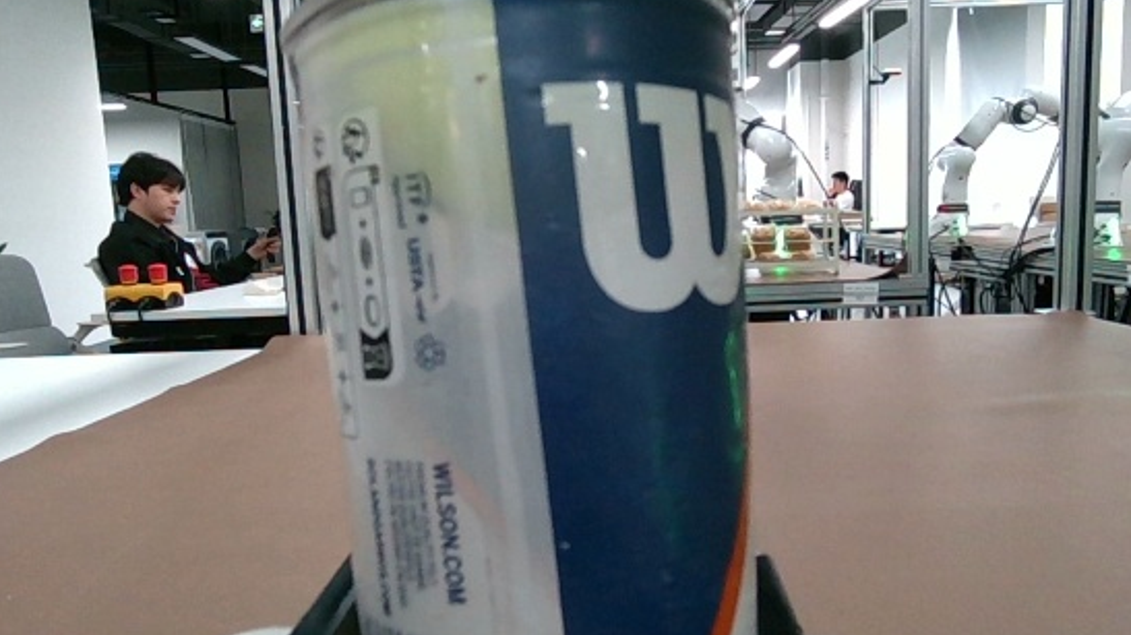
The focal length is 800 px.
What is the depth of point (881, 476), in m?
0.528
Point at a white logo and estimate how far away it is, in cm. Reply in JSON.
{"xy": [639, 282], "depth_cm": 10.7}
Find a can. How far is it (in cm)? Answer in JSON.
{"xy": [520, 143], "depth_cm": 10.1}
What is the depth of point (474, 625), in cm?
10.7
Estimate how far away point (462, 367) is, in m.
0.105
